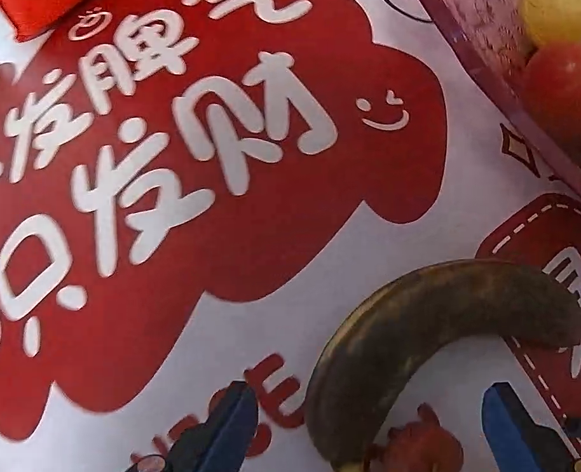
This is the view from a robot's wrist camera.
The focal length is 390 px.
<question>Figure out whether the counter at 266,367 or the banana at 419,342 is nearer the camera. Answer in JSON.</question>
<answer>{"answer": "banana"}</answer>
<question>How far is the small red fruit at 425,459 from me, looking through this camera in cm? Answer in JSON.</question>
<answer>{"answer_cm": 11.9}</answer>
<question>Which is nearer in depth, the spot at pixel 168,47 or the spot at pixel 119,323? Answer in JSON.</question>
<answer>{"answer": "spot at pixel 119,323"}</answer>
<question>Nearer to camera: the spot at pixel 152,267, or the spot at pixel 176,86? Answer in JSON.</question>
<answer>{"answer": "spot at pixel 152,267"}</answer>
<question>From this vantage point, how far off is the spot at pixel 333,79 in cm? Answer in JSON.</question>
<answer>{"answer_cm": 19.8}</answer>
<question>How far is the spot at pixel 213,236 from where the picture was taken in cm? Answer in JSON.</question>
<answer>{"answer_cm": 17.7}</answer>
